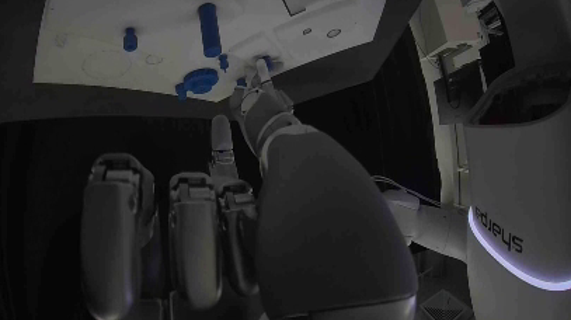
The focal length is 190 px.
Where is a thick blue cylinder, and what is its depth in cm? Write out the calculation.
Position in the image: (206, 11)
Edge pixels: (206, 5), (213, 56)
Span in pixels = √((213 - 206)² + (56 - 5)²) = 51 px
Actual span ≈ 4.2 cm
Distance from the camera = focal length × actual span / span in pixels = 190 × 4.2 / 51 = 15.6 cm
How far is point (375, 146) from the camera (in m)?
1.15
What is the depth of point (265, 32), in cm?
23.8
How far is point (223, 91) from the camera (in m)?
0.44
